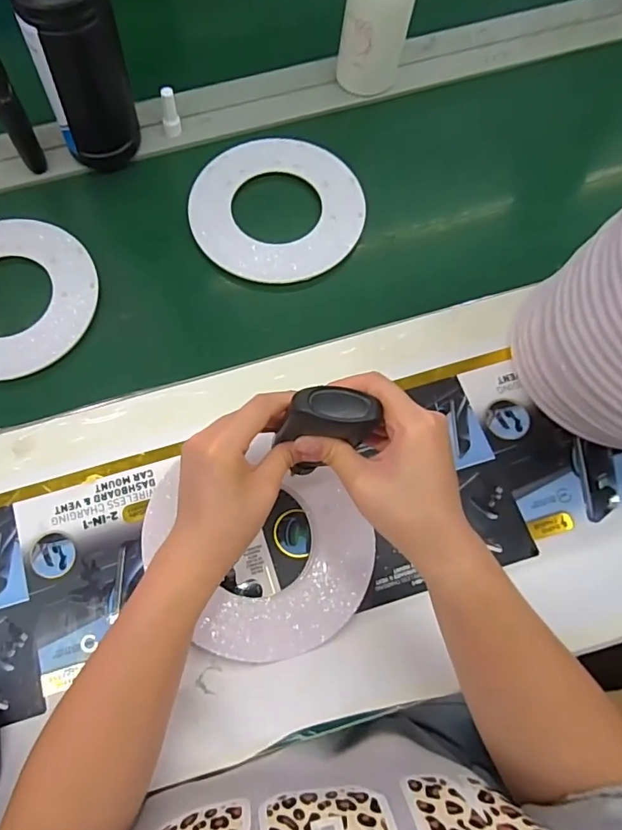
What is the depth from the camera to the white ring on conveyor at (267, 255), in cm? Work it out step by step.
Edge pixels: (187, 211), (366, 211)
Real size across the view ~ 20.4 cm
Apparent size = 366 - 187 = 179 px
Focal length ~ 500 px
Depth = focal length * real size / apparent size = 500 * 20.4 / 179 = 57.0 cm
